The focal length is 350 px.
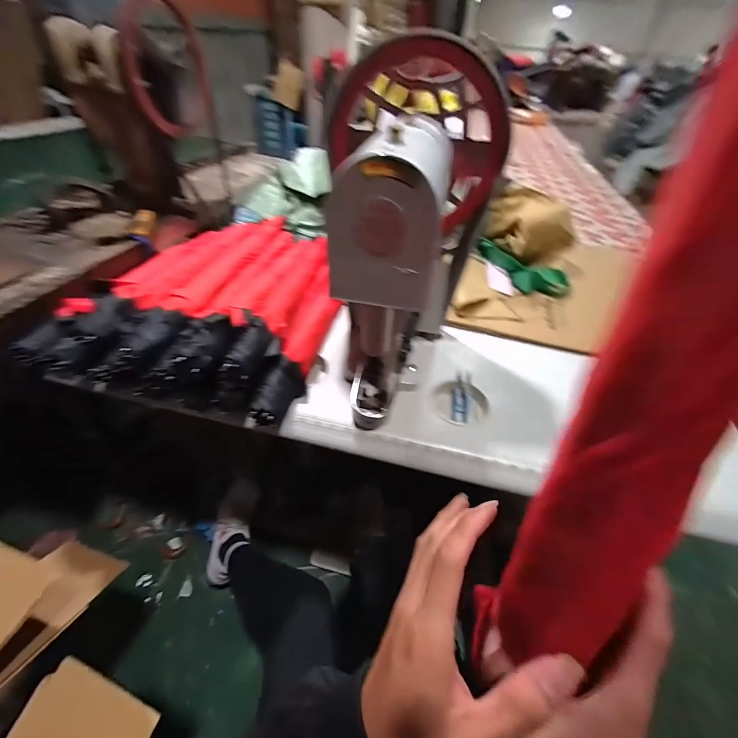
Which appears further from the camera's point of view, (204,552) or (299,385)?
(204,552)

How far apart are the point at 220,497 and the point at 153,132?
3.158 ft

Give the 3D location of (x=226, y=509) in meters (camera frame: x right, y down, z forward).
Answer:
(-0.433, 0.425, 1.065)

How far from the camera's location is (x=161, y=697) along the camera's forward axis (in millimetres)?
830

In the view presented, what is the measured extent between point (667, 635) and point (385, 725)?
0.173m

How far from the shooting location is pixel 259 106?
70.04 inches

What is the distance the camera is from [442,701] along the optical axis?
18.9cm

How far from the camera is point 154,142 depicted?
795 mm

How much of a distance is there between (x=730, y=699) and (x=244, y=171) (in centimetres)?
201.0

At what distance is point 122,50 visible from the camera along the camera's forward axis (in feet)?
2.143

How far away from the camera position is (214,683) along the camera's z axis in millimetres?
865

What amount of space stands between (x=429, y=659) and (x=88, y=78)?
113.5cm

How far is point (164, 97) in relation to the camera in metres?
0.739

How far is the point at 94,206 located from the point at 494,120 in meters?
0.903

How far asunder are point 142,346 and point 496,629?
1.801 feet

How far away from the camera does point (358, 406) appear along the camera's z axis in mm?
543

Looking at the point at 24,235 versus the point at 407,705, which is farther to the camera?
the point at 24,235

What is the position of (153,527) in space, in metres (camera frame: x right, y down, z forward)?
(-0.657, 0.481, 1.069)

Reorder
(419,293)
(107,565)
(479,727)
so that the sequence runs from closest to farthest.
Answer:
(479,727) < (419,293) < (107,565)

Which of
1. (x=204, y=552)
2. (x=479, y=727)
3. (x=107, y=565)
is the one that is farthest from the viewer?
(x=204, y=552)

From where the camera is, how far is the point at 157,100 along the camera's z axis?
730 millimetres

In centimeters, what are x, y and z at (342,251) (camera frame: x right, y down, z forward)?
(-2.8, -12.4, 37.1)

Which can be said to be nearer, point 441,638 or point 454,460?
point 441,638
